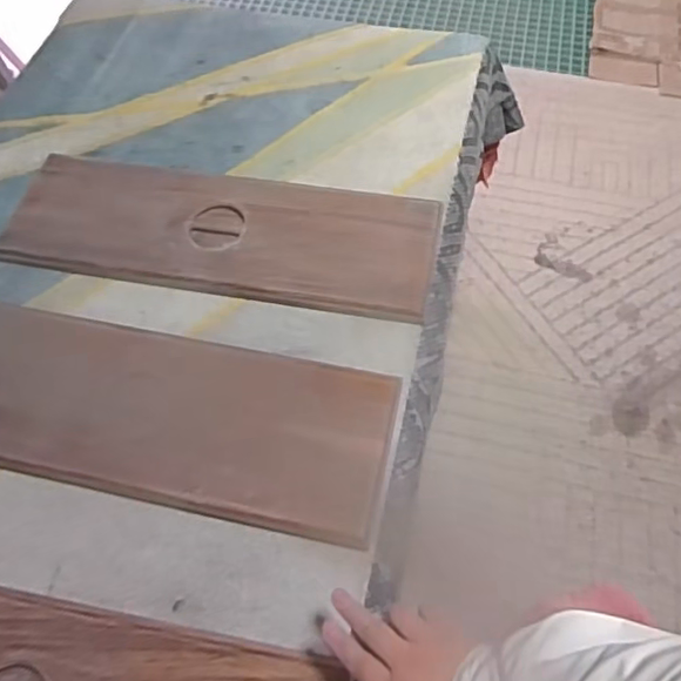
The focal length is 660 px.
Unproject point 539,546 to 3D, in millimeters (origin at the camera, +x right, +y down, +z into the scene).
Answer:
(387, 382, 1308)

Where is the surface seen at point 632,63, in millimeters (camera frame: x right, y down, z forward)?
(924, -881, 1923)

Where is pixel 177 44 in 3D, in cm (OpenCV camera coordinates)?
(-26.4, -49.2, 103.2)

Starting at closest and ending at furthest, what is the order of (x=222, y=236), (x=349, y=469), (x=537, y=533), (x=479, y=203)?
(x=349, y=469) → (x=222, y=236) → (x=537, y=533) → (x=479, y=203)

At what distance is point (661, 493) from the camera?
53.25 inches

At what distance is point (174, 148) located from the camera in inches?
36.12

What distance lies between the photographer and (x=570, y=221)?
1679 mm

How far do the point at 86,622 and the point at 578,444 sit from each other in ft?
3.530

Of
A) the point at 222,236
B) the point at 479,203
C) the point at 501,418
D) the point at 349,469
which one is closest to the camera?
the point at 349,469

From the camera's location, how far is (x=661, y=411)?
56.66 inches

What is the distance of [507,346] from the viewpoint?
1522 mm

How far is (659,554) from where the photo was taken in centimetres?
130.8

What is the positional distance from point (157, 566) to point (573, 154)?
157.8cm

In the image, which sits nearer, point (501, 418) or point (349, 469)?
point (349, 469)

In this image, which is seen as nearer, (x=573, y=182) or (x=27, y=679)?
(x=27, y=679)

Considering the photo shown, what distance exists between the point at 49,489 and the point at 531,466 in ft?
3.294

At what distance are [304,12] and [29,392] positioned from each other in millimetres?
1824

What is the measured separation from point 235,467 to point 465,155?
520 millimetres

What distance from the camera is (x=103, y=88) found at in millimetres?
998

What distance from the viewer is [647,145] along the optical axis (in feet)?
5.863

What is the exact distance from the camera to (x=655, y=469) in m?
1.382

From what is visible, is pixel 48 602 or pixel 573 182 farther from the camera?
pixel 573 182

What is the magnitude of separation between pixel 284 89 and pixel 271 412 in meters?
0.526
